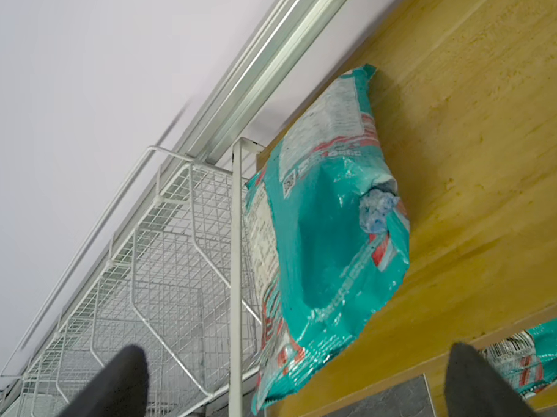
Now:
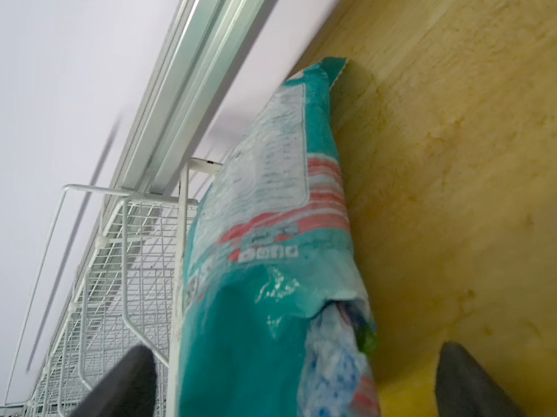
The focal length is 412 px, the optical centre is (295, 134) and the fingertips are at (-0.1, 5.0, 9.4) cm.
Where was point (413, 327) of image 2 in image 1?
[420, 203]
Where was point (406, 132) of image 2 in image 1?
[416, 107]
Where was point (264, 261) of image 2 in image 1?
[343, 156]
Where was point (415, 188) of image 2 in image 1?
[421, 135]
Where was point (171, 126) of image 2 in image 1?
[234, 113]
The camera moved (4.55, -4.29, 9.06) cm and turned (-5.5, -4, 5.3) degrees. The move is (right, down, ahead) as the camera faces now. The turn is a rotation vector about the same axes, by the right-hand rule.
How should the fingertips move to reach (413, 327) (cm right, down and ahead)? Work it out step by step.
Match in image 1: (420, 203)
Lens distortion: small
Corrected for the turn = (420, 203) rotated by (5.5, 4, -5.3) degrees = (455, 151)
Disparity in y = 151 - 327 = -176 px
Pixels from centre = 151 - 134 = 17 px
Depth = (focal length · move down - pixels from centre · move ahead) / disparity = (412 · (-4.29) - 17 · 9.06) / (-176) = (-1767.48 - 154.02) / (-176) = -1921.5 / (-176) = 10.9 cm
Right of the camera ≈ 3.1 cm
Down from the camera ≈ 4.8 cm
Offset = (right, down, depth) - fingertips = (3.1, 4.8, 10.9) - (-0.1, 5.0, 9.4) = (3.2, -0.2, 1.5) cm
Between the fingers? maybe
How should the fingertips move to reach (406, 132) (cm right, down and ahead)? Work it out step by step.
Match in image 1: (416, 107)
Lens distortion: small
Corrected for the turn = (416, 107) rotated by (5.5, 4, -5.3) degrees = (445, 53)
Disparity in y = 53 - 132 = -79 px
Pixels from centre = 53 - 134 = -81 px
Depth = (focal length · move down - pixels from centre · move ahead) / disparity = (412 · (-4.29) - (-81) · 9.06) / (-79) = (-1767.48 - (-733.86)) / (-79) = -1033.62 / (-79) = 13.1 cm
Right of the camera = (x - centre x) · depth / focal length = (406 - 295) · 13.1 / 412 = 3.5 cm
Down from the camera = (y - centre y) · depth / focal length = (132 - 134) · 13.1 / 412 = -0.1 cm
Offset = (right, down, depth) - fingertips = (3.5, -0.1, 13.1) - (-0.1, 5.0, 9.4) = (3.6, -5.1, 3.7) cm
Between the fingers? no
